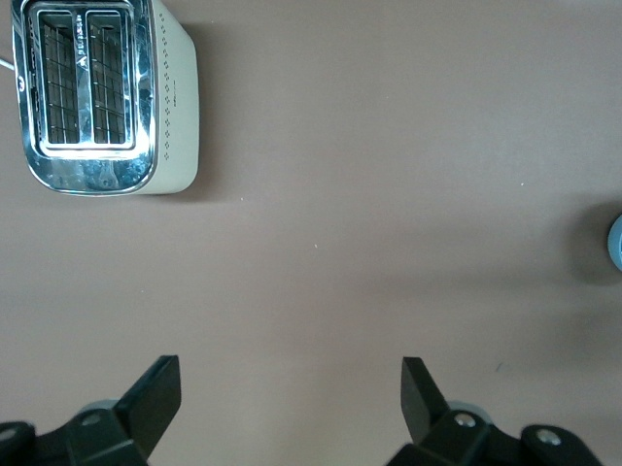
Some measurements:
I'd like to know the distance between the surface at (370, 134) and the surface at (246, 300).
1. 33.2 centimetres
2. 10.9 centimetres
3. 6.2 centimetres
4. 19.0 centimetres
1
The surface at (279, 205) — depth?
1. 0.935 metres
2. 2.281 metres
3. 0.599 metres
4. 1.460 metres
3
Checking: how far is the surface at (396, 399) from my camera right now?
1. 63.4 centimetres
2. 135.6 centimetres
1
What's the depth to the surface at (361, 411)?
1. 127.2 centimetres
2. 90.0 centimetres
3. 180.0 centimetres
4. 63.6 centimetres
4
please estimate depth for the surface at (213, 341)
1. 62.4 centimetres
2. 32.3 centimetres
1
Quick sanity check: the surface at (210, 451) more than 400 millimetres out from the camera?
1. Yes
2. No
1
